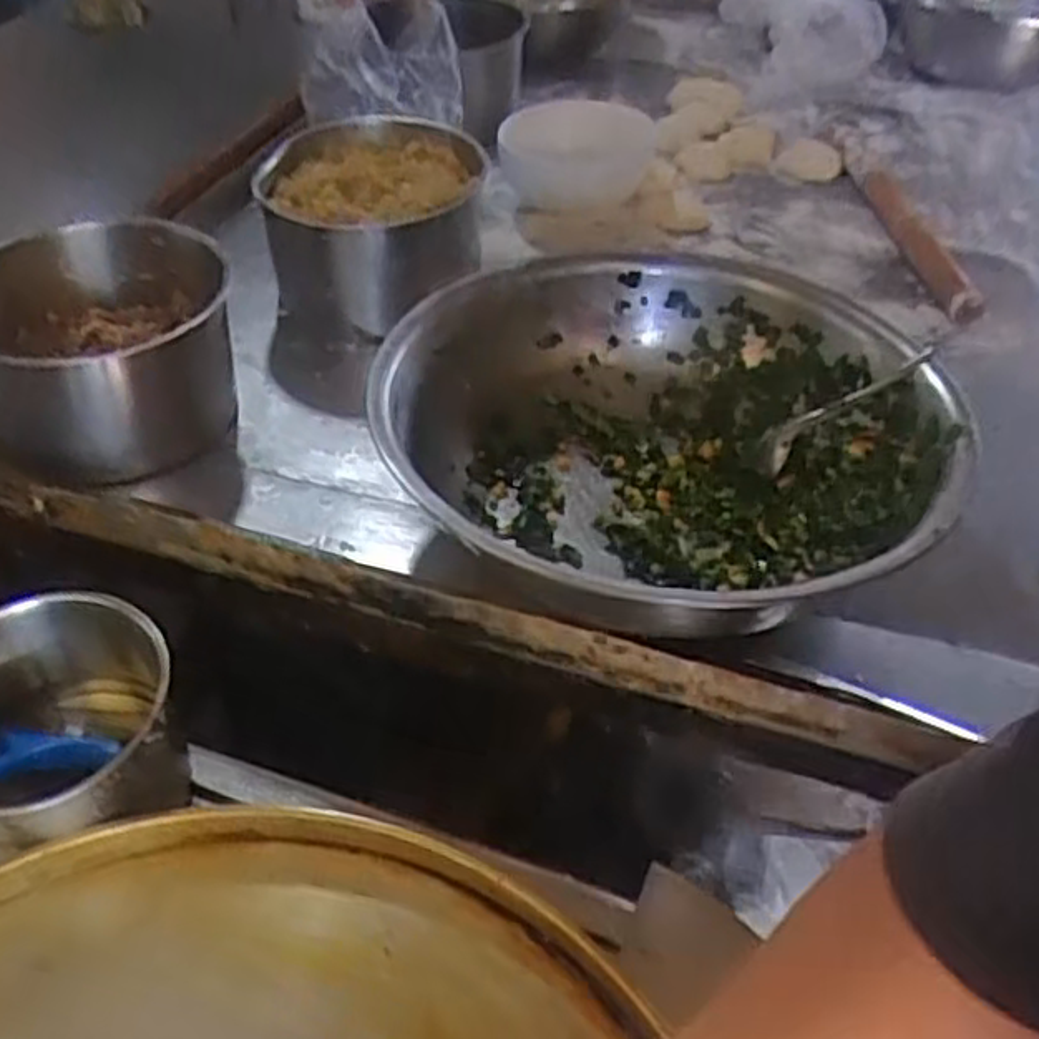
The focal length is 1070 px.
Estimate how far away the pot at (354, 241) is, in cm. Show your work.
Edge pixels: (250, 180), (485, 180)
True span: about 21.9 cm
Apparent span = 485 - 250 = 235 px
Distance from the camera = focal length * true span / apparent span = 1070 * 21.9 / 235 = 99.7 cm
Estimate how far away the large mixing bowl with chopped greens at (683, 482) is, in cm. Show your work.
Edge pixels: (375, 443), (976, 443)
True span: about 41.8 cm
Apparent span = 976 - 375 = 601 px
Distance from the camera = focal length * true span / apparent span = 1070 * 41.8 / 601 = 74.4 cm
